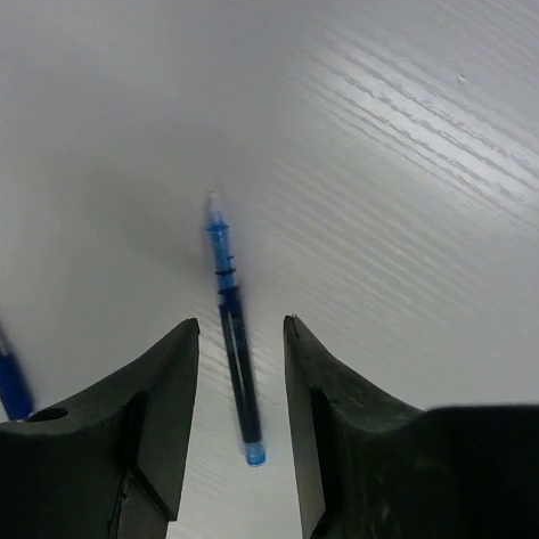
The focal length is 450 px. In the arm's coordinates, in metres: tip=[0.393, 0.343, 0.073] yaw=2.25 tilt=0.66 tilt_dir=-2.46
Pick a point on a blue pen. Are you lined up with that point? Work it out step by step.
Blue pen: at (229, 299)
Spot straight below the gripper: (244, 294)
Offset right in the picture ≈ -0.006 m
Offset up in the picture ≈ -0.001 m
Picture right, in the arm's axes = (cos(yaw), sin(yaw)) = (cos(2.25), sin(2.25)) = (-0.628, 0.778)
Picture up, in the arm's axes = (-sin(yaw), cos(yaw)) = (-0.778, -0.628)
Move = offset right × picture right + offset up × picture up = -0.006 × (-0.628, 0.778) + (-0.001) × (-0.778, -0.628) = (0.005, -0.004) m
Goal = tip + move = (0.393, 0.343) + (0.005, -0.004) = (0.398, 0.339) m
Length of the move = √(0.005² + (-0.004)²) = 0.006 m
Lined up (within 0.02 m)? 0.006 < 0.02, so yes
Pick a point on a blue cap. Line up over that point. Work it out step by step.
Blue cap: at (255, 450)
Spot straight below the gripper: (244, 294)
Offset right in the picture ≈ 0.004 m
Offset up in the picture ≈ -0.074 m
Picture right, in the arm's axes = (cos(yaw), sin(yaw)) = (cos(2.25), sin(2.25)) = (-0.628, 0.778)
Picture up, in the arm's axes = (-sin(yaw), cos(yaw)) = (-0.778, -0.628)
Move = offset right × picture right + offset up × picture up = 0.004 × (-0.628, 0.778) + (-0.074) × (-0.778, -0.628) = (0.055, 0.050) m
Goal = tip + move = (0.393, 0.343) + (0.055, 0.050) = (0.448, 0.393) m
Length of the move = √(0.055² + 0.050²) = 0.074 m
Lined up to begin with (within 0.02 m)? 0.074 ≥ 0.02, so no
